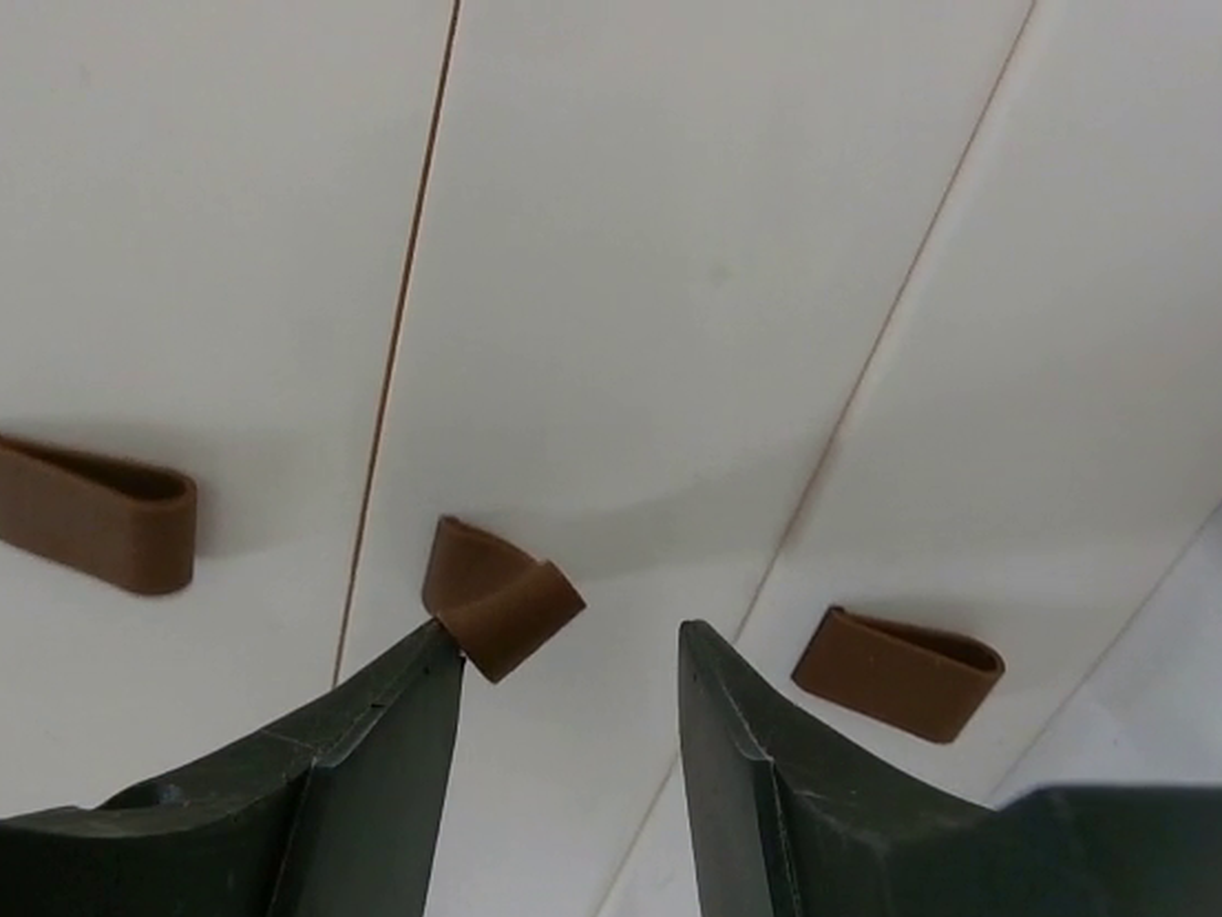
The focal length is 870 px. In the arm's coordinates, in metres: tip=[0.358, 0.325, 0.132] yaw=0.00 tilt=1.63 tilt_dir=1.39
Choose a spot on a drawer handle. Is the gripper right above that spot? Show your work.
Drawer handle: at (111, 518)
Where the gripper would land: (566, 635)
Offset right in the image ≈ -0.003 m
Offset up in the image ≈ 0.006 m
Image right, in the arm's axes = (cos(yaw), sin(yaw)) = (cos(0.00), sin(0.00)) = (1.000, 0.000)
Image up, in the arm's axes = (-sin(yaw), cos(yaw)) = (0.000, 1.000)
Move = offset right × image right + offset up × image up = -0.003 × (1.000, 0.000) + 0.006 × (0.000, 1.000) = (-0.003, 0.006) m
Target = tip + move = (0.358, 0.325) + (-0.003, 0.006) = (0.355, 0.331) m
Distance to move = √((-0.003)² + 0.006²) = 0.007 m
Lined up (within 0.02 m)? 0.007 < 0.02, so yes
